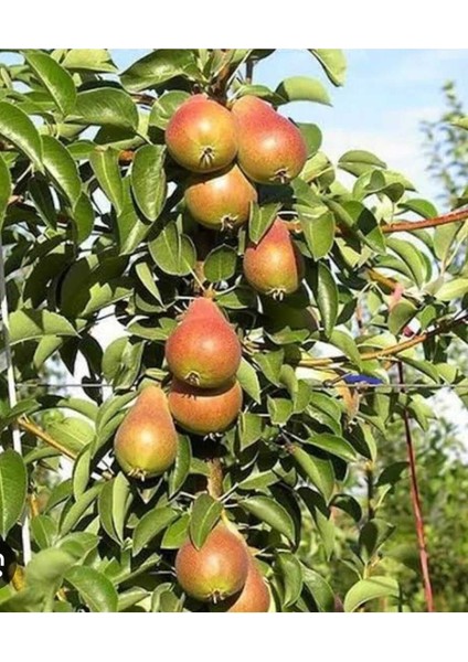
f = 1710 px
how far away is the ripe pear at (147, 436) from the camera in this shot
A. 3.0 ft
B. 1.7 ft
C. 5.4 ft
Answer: C
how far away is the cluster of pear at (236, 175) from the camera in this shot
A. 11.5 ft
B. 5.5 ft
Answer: B
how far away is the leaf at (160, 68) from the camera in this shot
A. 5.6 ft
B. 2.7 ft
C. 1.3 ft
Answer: A
